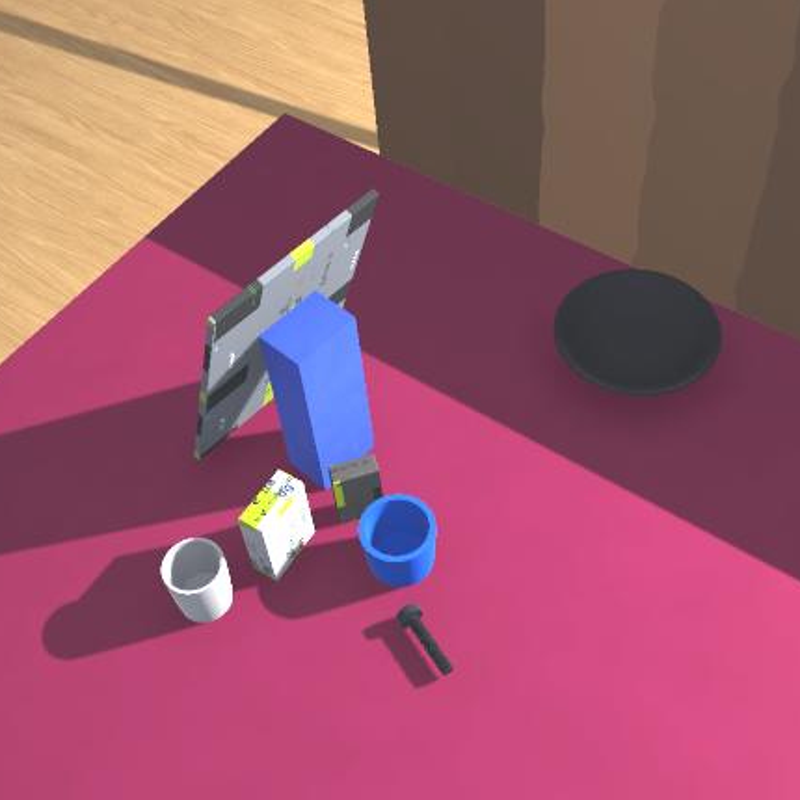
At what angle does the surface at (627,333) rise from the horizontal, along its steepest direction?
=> about 0°
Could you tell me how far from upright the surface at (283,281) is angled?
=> about 19°
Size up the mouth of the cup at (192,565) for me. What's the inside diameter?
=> about 1.6 inches
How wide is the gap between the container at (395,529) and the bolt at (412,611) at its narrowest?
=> about 0.8 inches
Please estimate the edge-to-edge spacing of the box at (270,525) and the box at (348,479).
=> about 0.8 inches
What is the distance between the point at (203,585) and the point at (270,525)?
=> about 3.5 inches
